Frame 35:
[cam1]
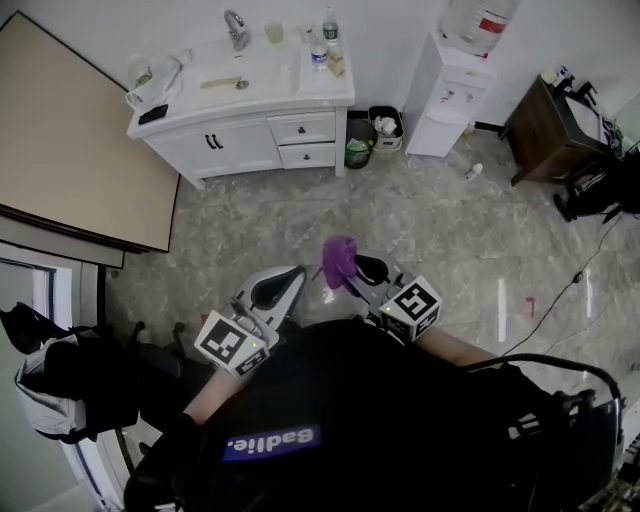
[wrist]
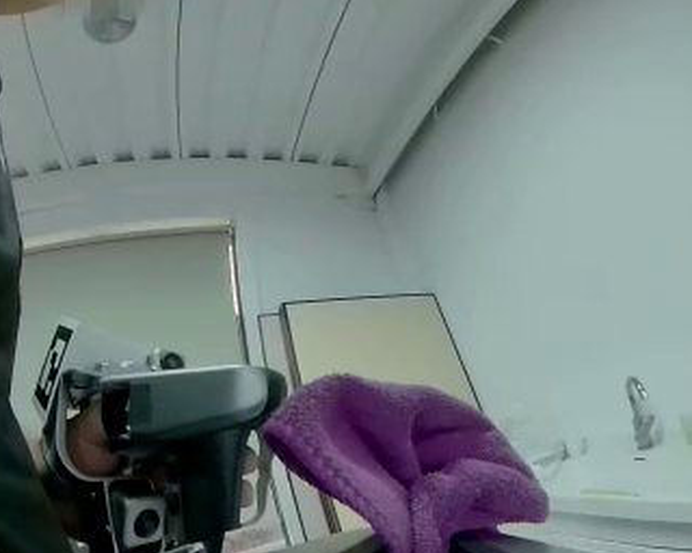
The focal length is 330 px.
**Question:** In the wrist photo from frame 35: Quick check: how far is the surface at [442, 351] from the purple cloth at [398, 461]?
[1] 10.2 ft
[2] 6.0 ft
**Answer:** [2]

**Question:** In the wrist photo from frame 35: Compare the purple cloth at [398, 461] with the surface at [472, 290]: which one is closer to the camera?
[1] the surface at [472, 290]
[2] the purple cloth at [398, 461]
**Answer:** [2]

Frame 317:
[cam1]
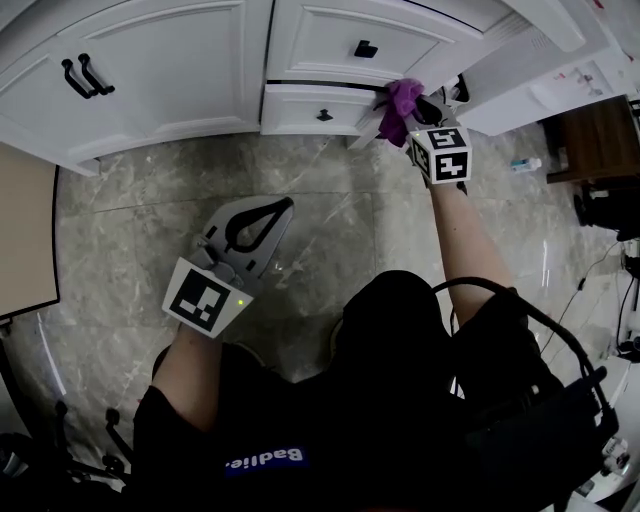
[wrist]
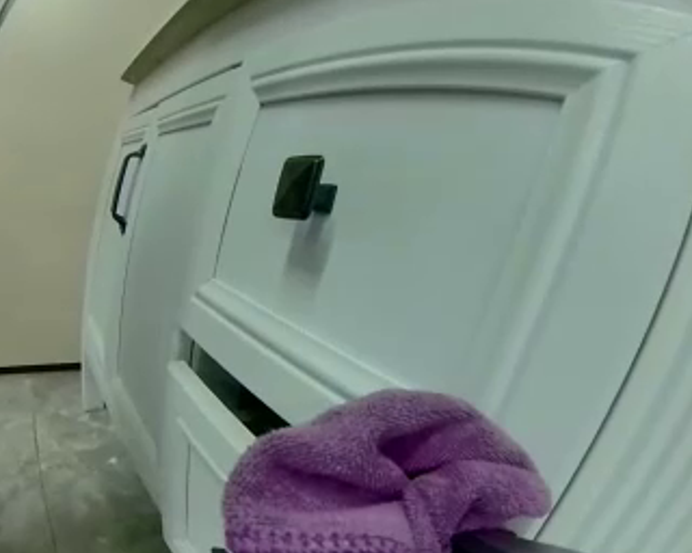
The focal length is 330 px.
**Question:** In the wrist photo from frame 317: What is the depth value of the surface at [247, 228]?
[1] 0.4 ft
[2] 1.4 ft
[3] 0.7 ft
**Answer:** [3]

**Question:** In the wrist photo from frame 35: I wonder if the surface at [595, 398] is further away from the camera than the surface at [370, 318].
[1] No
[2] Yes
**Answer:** [1]

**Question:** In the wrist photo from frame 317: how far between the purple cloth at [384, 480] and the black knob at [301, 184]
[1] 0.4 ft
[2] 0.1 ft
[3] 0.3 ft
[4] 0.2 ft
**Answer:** [1]

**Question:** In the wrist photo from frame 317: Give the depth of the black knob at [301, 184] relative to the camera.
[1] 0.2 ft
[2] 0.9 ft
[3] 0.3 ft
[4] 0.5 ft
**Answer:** [4]

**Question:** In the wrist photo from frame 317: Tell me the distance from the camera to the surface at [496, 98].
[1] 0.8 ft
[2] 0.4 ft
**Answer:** [2]

